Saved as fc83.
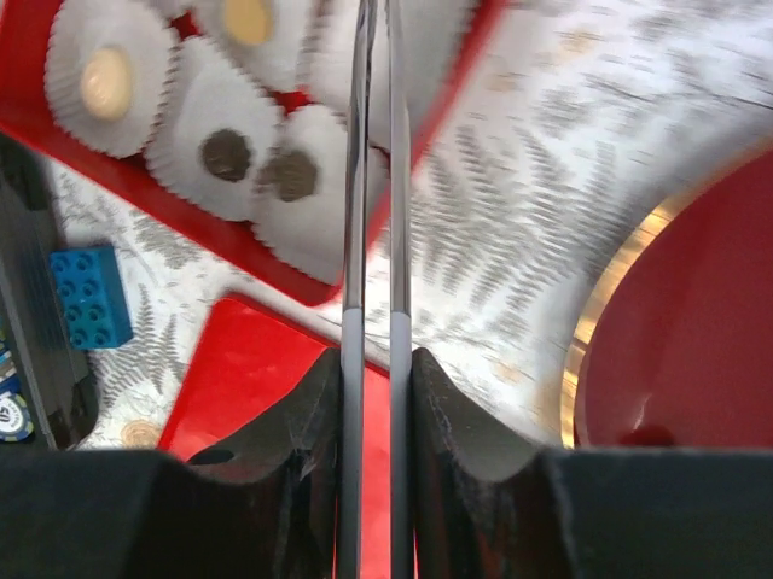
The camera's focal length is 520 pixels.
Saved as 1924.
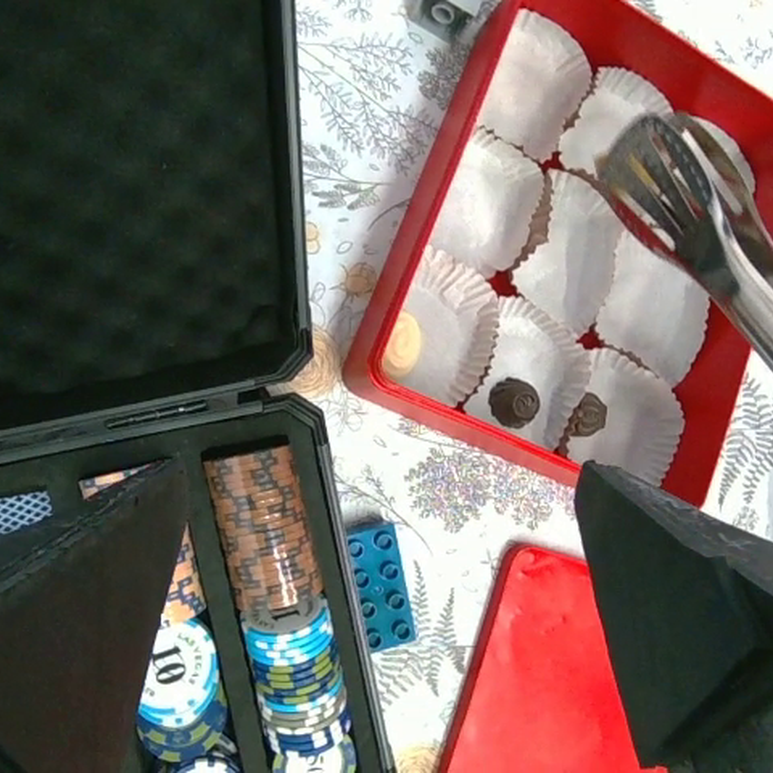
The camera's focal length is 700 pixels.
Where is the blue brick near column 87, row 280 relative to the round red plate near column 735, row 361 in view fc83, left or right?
Left.

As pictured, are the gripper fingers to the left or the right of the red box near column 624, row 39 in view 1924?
Left.

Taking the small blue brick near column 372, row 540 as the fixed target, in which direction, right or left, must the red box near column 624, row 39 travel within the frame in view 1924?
Left.

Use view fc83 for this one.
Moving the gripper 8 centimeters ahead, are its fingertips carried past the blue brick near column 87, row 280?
No.

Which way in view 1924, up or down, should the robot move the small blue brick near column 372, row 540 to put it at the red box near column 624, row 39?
Up.

